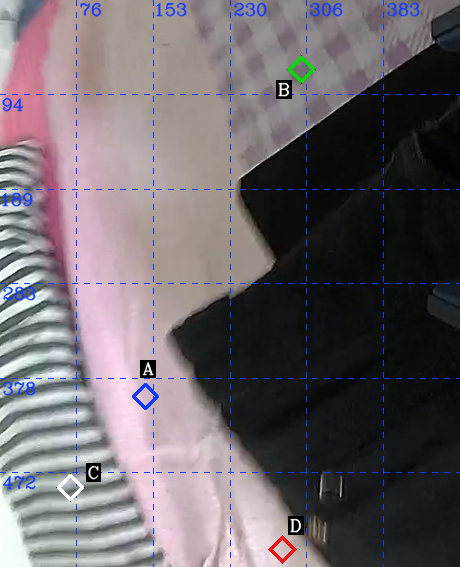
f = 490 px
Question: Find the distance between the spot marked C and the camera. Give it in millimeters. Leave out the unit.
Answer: 371

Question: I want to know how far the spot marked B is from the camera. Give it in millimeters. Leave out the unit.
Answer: 244

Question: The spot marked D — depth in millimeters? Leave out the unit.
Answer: 288

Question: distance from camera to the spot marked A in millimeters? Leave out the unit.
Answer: 368

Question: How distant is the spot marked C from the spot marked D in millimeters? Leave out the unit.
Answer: 182

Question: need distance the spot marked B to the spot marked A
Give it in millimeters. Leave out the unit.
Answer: 259

